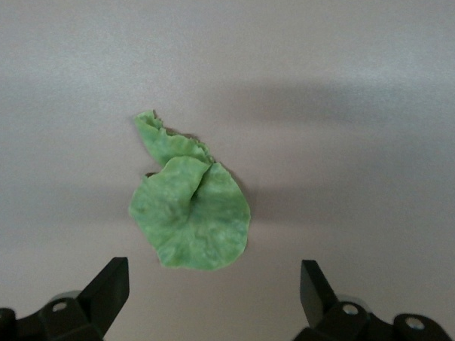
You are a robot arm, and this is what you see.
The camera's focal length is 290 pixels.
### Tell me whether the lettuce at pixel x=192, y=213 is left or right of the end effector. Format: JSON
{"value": "left"}

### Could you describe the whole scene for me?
A crumpled green leaf, like a piece of lettuce, lies on a plain greyish surface. Two black gripper fingers reach in from the bottom corners, and soft shadows fall across the surface.

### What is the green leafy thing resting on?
A plain grey surface

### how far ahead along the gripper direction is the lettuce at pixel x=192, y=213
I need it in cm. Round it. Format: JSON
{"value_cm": 9}

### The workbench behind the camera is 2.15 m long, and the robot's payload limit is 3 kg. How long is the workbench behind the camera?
2.15 m

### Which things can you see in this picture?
A green leaf, two black gripper fingers, a grey surface

